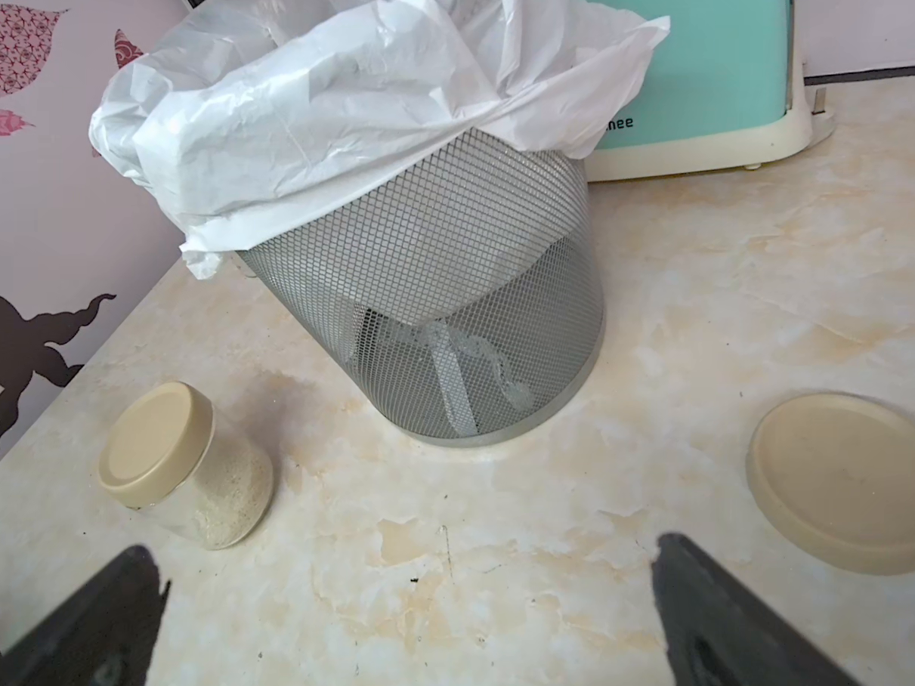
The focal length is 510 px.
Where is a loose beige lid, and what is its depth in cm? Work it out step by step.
Pixel: (848, 480)
Opposite edges: (815, 556), (892, 409)
Size in pixels = √((892 - 815)² + (556 - 409)²) = 166 px
Physical size ≈ 8.8 cm
Distance = focal length · physical size / size in pixels = 510 · 8.8 / 166 = 27.0 cm
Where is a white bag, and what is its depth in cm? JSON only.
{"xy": [342, 115], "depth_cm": 18.3}
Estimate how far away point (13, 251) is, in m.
0.673
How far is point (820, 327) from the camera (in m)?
0.336
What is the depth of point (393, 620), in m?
0.327
